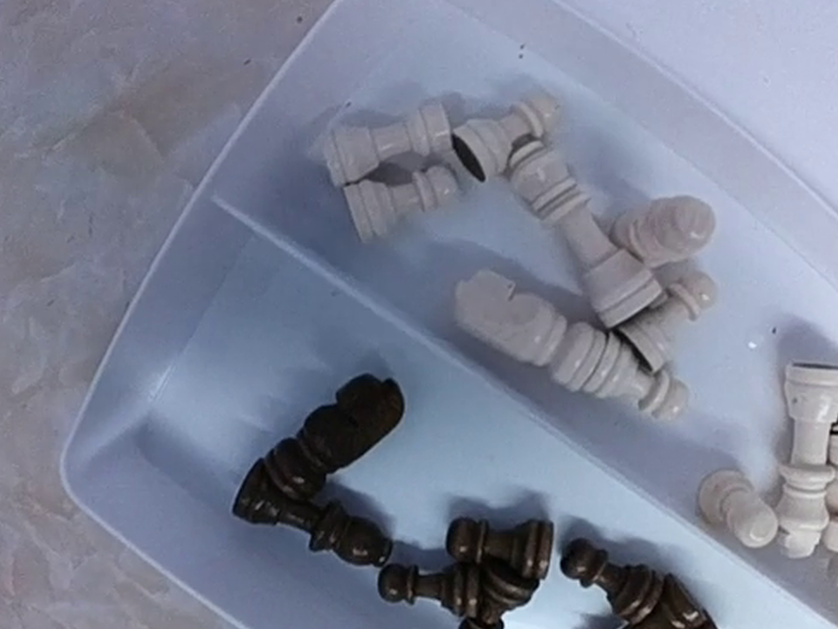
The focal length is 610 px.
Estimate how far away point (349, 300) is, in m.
0.155
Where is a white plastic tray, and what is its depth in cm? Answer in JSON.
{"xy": [264, 305], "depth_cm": 15.6}
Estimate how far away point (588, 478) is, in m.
0.160
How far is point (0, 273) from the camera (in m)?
0.156
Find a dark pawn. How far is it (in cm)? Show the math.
Location: (526, 547)
Edge pixels: (446, 546), (550, 551)
Size in the image = sqrt((550 - 446)^2 + (551 - 546)^2) = 104 px
Physical size: about 2.7 cm
Depth = focal length * physical size / size in the image = 610 * 2.7 / 104 = 15.8 cm
